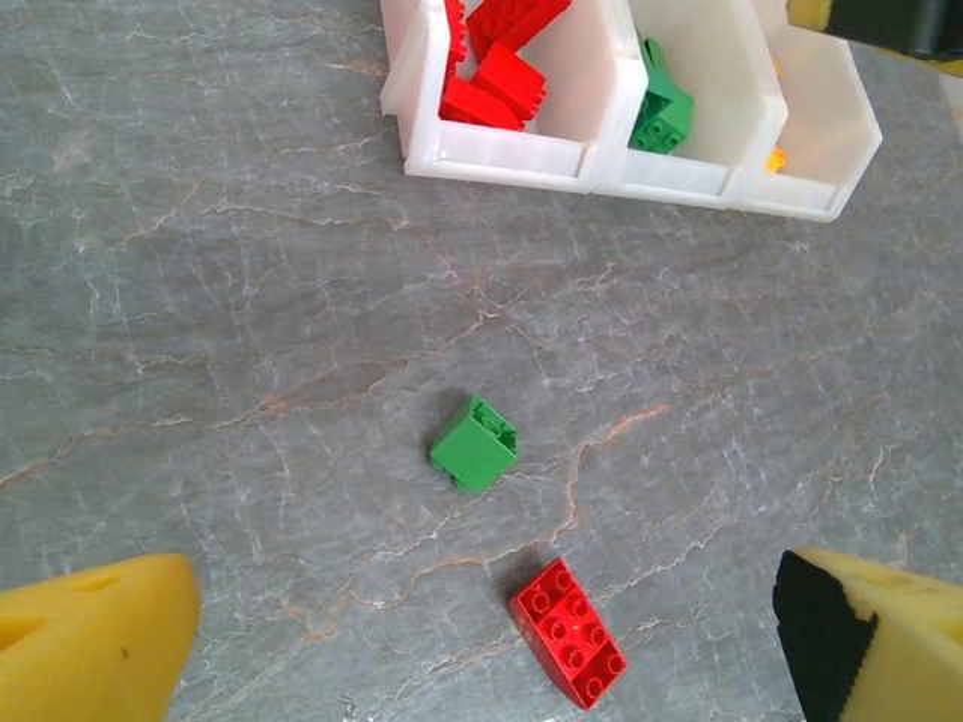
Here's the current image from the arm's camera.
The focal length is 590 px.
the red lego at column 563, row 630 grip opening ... 3.5cm.
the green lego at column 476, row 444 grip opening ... 3.5cm.
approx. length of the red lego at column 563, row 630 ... 6.0cm.
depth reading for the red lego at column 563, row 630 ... 28.1cm.
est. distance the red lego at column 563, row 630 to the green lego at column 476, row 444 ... 9.8cm.
